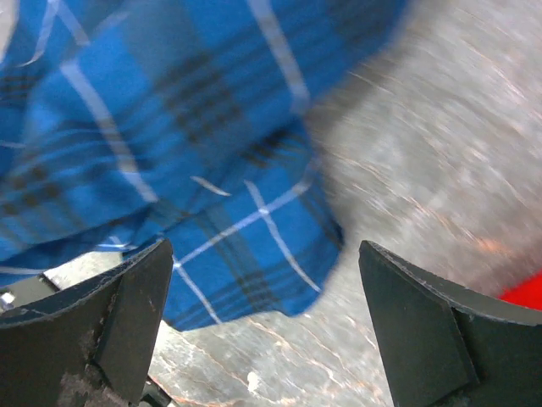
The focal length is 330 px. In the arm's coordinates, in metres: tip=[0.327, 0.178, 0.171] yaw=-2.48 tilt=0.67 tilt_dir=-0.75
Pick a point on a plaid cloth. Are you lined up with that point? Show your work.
Plaid cloth: pixel (151, 126)
Spot straight below the gripper: (284, 200)
Offset right in the picture: about -0.065 m
Offset up in the picture: about 0.056 m
Picture right, in the arm's axes = (cos(yaw), sin(yaw)) = (cos(-2.48), sin(-2.48)) = (-0.789, -0.614)
Picture up, in the arm's axes = (-sin(yaw), cos(yaw)) = (0.614, -0.789)
Move = offset right * picture right + offset up * picture up = -0.065 * (-0.789, -0.614) + 0.056 * (0.614, -0.789) = (0.086, -0.004) m
New position = tip + move = (0.327, 0.178) + (0.086, -0.004) = (0.413, 0.174) m
Length of the move = sqrt(0.086^2 + (-0.004)^2) = 0.086 m
Lined up (within 0.02 m)? 0.086 >= 0.02, so no
